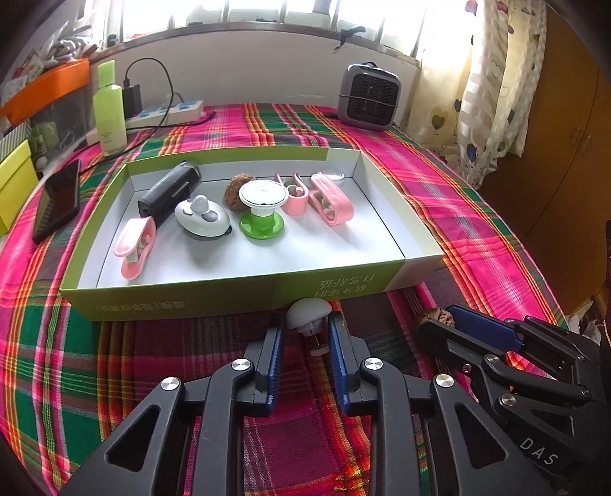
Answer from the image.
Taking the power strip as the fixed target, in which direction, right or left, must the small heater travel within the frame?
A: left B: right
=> A
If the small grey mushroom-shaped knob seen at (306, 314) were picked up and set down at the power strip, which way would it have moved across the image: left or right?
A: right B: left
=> B
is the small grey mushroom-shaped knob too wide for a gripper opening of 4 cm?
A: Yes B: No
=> B
